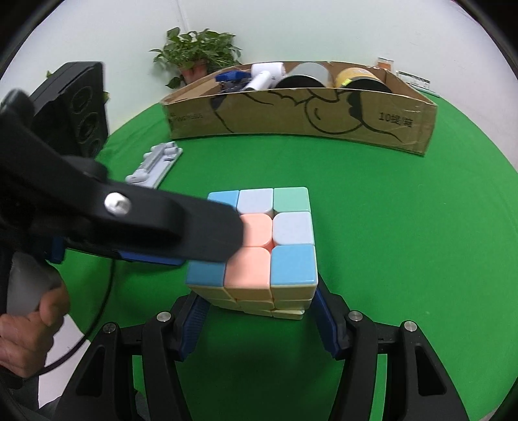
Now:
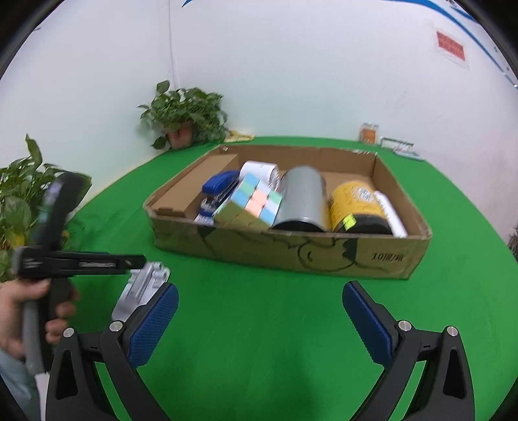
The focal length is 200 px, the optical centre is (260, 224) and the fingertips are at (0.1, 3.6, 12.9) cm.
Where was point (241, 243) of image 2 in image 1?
[250, 106]
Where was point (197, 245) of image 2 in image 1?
[210, 122]
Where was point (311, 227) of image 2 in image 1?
[314, 84]
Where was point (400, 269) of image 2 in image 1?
[412, 139]
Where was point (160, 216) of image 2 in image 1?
[175, 102]
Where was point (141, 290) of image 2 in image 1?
[151, 163]
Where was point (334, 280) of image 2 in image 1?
[346, 143]
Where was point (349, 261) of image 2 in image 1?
[357, 121]
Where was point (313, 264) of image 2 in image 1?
[322, 124]
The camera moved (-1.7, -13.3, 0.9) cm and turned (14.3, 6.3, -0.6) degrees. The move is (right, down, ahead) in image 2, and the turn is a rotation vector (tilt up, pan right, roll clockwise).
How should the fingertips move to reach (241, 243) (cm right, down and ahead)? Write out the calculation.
Same point in image 1: (250, 106)
Lens distortion: too large to triangulate
Depth by eye ≈ 29.0 cm
Right of the camera ≈ -2.9 cm
Down from the camera ≈ 2.8 cm
From the fingertips = (right, down, depth) − fingertips = (-2.9, 2.8, 29.0) − (0.1, 3.6, 12.9) = (-3.0, -0.8, 16.1) cm
Between the fingers? no
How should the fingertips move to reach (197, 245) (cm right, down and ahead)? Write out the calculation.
Same point in image 1: (210, 122)
Lens distortion: too large to triangulate
Depth by eye ≈ 31.7 cm
Right of the camera ≈ -10.4 cm
Down from the camera ≈ 3.6 cm
From the fingertips = (right, down, depth) − fingertips = (-10.4, 3.6, 31.7) − (0.1, 3.6, 12.9) = (-10.5, 0.0, 18.8) cm
Between the fingers? no
